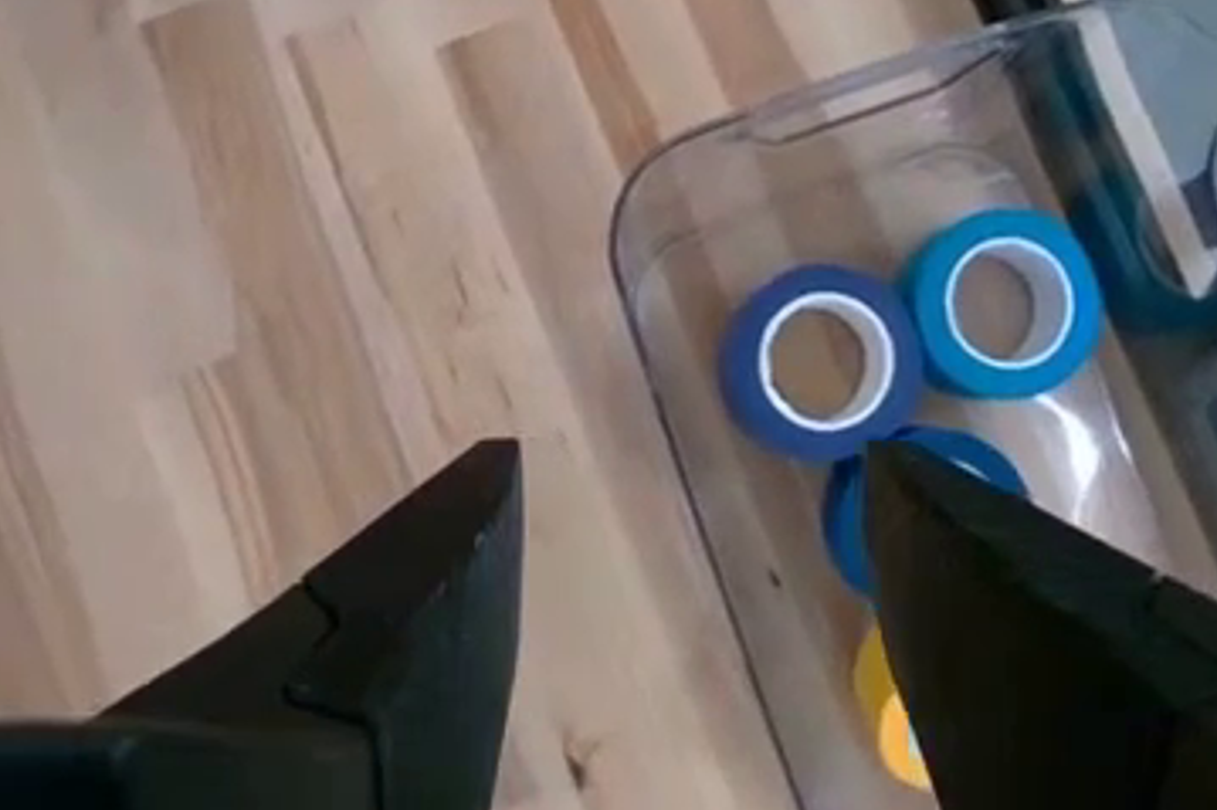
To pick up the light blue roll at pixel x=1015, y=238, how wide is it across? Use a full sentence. A gripper closing on the light blue roll at pixel x=1015, y=238 needs an opening of about 6.1 cm.
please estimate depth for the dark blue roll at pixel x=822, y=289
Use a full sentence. From the viewpoint of this photo, the dark blue roll at pixel x=822, y=289 is 34.7 cm away.
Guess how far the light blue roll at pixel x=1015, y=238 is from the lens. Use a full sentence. The camera's distance to the light blue roll at pixel x=1015, y=238 comes out to 35.3 cm.
